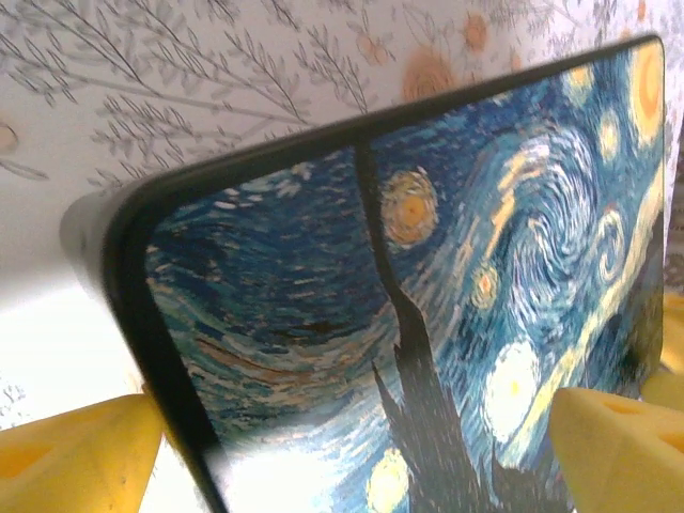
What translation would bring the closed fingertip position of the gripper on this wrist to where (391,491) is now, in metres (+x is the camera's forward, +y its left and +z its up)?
(0.003, -0.009, -0.020)

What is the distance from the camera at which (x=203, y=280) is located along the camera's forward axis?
65mm

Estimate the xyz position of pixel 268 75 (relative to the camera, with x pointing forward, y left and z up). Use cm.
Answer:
(15.8, 2.9, 6.9)

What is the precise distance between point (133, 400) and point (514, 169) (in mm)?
110

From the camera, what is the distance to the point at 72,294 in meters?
0.125

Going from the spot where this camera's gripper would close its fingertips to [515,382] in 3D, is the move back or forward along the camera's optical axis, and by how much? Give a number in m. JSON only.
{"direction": "forward", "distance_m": 0.034}

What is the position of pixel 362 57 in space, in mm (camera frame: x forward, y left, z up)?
(185, -8, 89)

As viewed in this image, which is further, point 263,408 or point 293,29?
point 293,29

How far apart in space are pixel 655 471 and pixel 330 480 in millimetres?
57

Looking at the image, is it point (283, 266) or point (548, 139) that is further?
point (548, 139)

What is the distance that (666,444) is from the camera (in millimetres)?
66

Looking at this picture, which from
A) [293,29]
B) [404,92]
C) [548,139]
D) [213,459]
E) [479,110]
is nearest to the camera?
[213,459]

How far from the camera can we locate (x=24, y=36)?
112 mm

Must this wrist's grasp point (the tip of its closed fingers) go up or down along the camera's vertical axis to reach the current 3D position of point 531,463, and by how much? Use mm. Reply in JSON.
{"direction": "down", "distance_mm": 36}

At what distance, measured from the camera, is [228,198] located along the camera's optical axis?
6.6 cm

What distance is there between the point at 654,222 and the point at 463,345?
0.515ft

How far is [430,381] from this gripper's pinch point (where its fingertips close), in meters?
0.021

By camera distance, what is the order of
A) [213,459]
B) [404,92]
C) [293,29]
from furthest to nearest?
[404,92] > [293,29] > [213,459]

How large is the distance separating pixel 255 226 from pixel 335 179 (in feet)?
0.058

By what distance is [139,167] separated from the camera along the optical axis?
13.3 cm

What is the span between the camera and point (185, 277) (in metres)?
0.064

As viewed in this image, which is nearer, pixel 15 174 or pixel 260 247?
pixel 260 247

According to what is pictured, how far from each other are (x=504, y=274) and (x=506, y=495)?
7.2 cm

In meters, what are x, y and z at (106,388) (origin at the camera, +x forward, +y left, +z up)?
(0.134, 0.078, -0.043)

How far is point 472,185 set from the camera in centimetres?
10.3

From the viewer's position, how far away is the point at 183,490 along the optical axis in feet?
0.504

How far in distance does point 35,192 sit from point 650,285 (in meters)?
0.260
